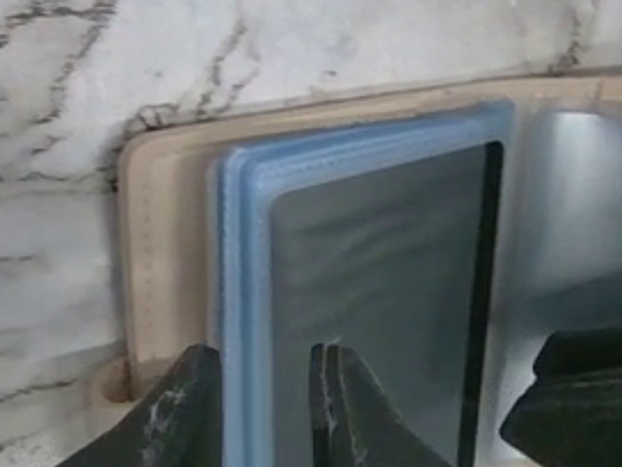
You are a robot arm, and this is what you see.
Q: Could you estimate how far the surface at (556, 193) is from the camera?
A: 20.6 cm
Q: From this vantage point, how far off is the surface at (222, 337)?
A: 17.6 cm
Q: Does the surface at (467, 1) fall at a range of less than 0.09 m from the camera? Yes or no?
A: no
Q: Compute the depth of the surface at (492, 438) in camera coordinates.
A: 22.5 cm
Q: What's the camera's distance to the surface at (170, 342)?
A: 18.5 cm
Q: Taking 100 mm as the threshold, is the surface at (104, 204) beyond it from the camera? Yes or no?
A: yes
